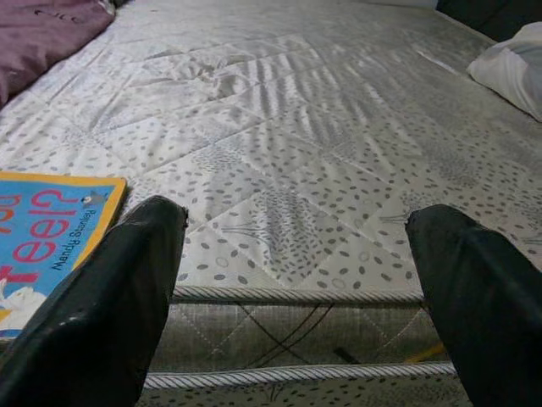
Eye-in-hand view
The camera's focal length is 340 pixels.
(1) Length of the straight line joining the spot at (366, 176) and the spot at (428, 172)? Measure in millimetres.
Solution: About 91 mm.
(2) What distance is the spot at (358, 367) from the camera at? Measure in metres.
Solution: About 0.291 m.
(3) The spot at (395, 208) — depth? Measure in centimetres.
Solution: About 37.2 cm.
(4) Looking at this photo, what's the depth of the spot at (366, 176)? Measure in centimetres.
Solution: About 41.2 cm.
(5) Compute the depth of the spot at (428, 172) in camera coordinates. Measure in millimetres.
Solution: About 439 mm.
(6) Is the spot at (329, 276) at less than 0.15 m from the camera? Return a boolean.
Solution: False
